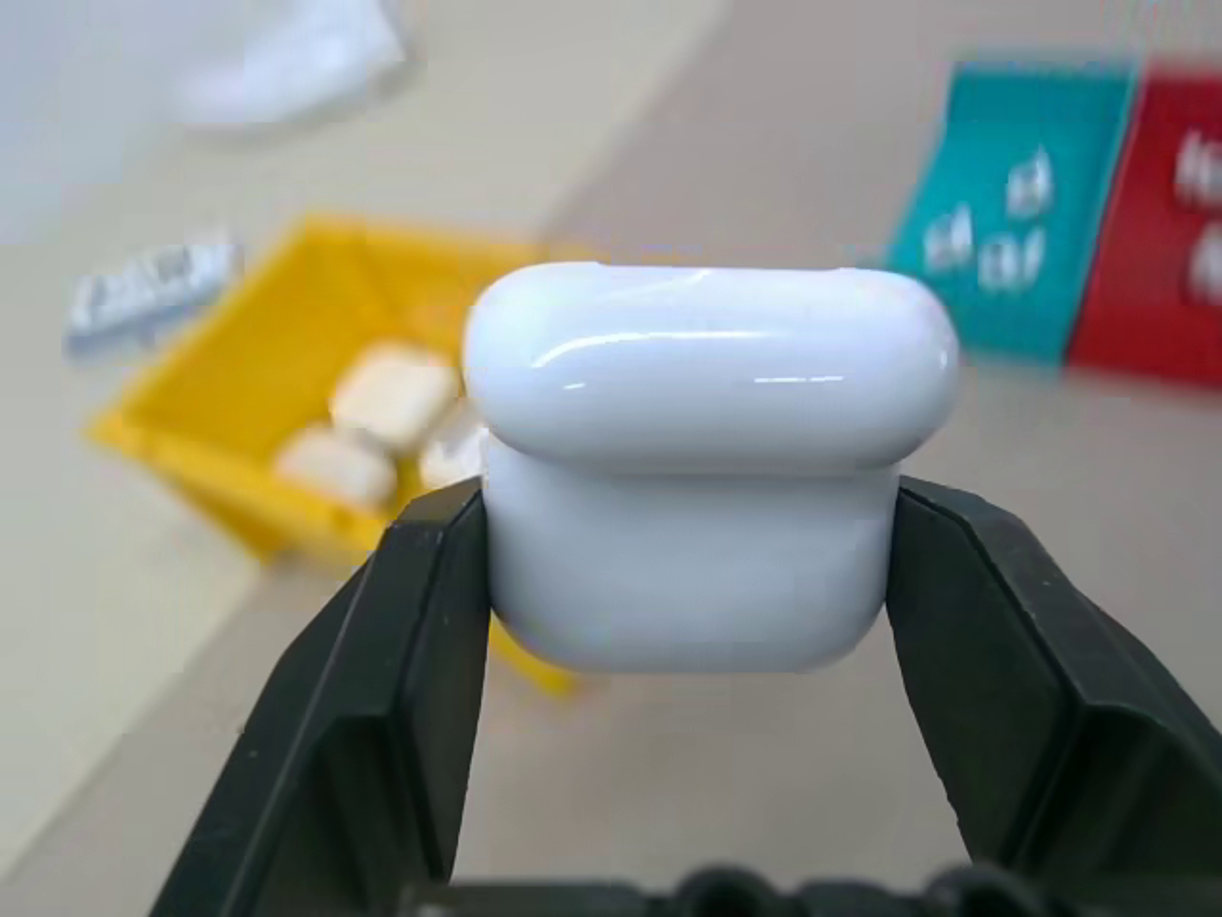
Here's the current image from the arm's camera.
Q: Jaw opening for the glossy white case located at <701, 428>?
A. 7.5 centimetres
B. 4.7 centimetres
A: B. 4.7 centimetres
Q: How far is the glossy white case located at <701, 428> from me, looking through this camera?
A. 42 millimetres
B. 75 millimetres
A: B. 75 millimetres
